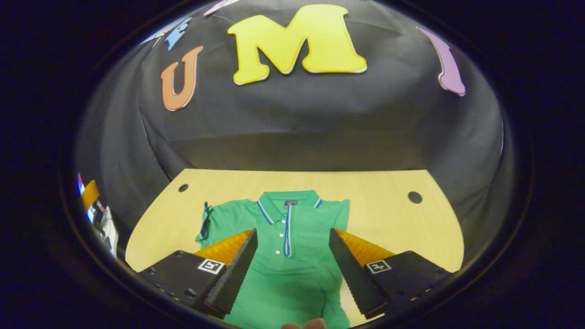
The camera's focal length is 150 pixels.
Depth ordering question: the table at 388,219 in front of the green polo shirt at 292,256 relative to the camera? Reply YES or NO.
NO
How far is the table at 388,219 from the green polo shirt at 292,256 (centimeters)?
25.0 cm
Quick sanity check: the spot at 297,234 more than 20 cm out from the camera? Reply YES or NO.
YES
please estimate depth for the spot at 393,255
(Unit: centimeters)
The camera is 6.6 cm from the spot at 393,255.
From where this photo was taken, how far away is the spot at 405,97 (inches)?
The camera is 9.4 in from the spot at 405,97.
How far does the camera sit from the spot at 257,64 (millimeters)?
279 mm or so.
